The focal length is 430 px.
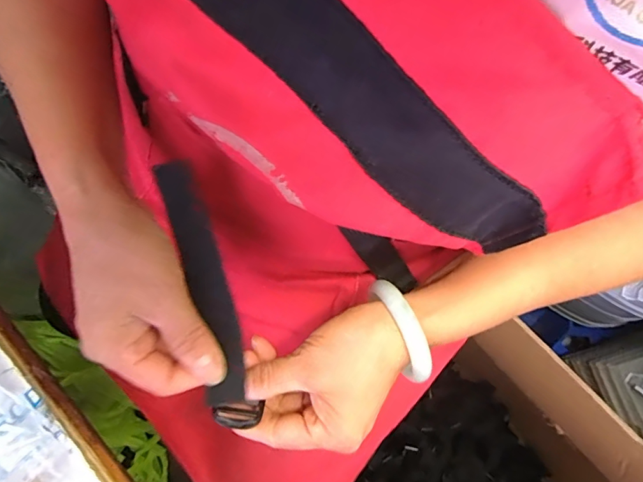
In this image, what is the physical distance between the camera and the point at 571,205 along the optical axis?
0.20 m

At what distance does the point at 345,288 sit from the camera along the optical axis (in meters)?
0.34

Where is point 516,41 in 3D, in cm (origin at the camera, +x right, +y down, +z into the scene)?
(7.0, -7.2, 15.9)

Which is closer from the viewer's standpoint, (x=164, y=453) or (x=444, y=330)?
(x=444, y=330)

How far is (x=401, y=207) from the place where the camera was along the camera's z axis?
0.22 m

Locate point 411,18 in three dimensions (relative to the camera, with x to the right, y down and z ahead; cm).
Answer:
(3.4, -8.4, 16.6)

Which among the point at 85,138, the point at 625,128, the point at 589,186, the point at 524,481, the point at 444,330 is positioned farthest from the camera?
the point at 524,481

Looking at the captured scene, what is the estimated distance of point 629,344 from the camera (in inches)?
31.96

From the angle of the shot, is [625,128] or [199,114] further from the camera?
[199,114]

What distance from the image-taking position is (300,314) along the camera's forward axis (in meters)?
0.36

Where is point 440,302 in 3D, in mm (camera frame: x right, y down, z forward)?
(73, 38, 266)

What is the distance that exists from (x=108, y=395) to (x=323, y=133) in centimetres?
73.2

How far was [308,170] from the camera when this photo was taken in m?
0.21

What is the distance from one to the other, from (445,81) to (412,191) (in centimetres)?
5.4

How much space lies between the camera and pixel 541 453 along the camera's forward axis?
37.68 inches

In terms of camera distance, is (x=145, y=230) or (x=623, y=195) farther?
(x=145, y=230)

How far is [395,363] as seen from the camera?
25.9 centimetres

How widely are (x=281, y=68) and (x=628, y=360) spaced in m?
0.83

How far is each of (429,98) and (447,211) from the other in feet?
0.20

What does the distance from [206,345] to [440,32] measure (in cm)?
19.4

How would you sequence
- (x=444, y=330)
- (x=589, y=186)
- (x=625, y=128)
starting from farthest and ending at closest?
1. (x=444, y=330)
2. (x=589, y=186)
3. (x=625, y=128)

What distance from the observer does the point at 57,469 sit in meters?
0.29

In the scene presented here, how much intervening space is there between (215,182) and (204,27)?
11.8 cm
